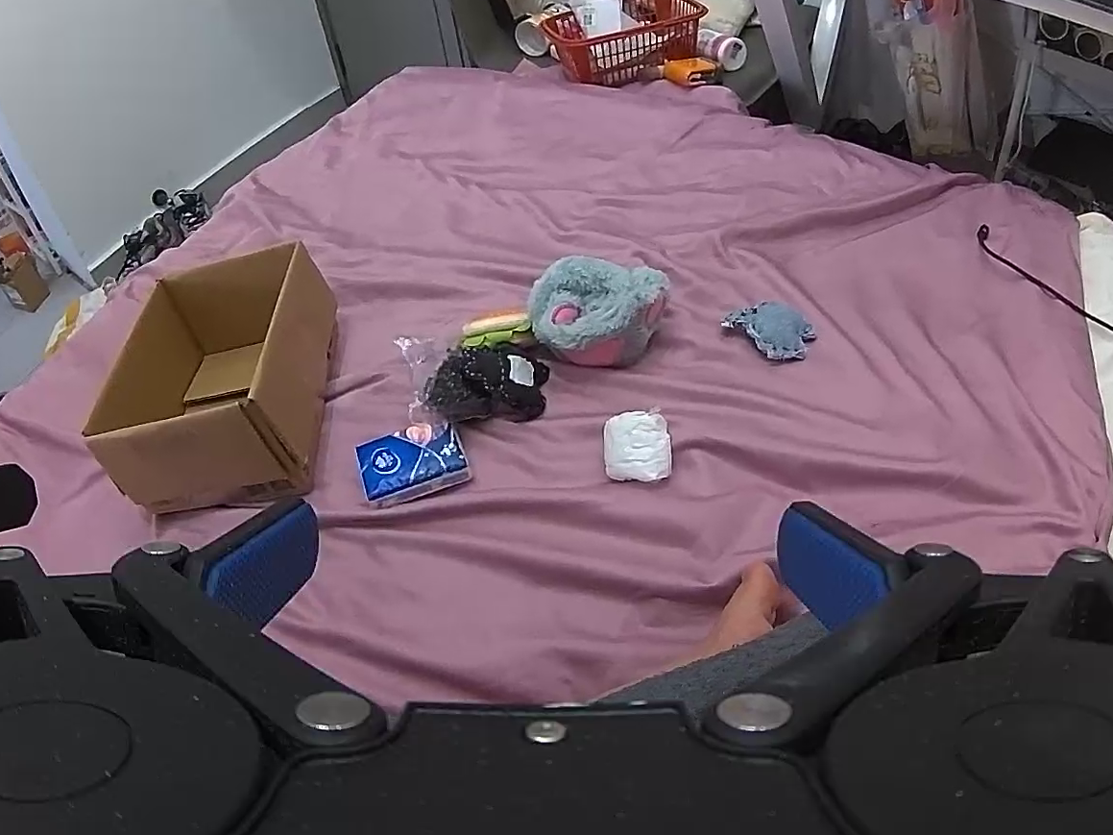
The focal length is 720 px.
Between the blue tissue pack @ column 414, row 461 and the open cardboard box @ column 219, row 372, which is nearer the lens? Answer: the blue tissue pack
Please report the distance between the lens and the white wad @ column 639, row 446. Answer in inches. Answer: 17.7 inches
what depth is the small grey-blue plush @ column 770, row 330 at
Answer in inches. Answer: 19.7 inches
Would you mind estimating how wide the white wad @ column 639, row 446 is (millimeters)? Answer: 45 millimeters
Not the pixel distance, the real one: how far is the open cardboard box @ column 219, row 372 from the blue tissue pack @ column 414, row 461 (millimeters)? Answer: 252 millimeters
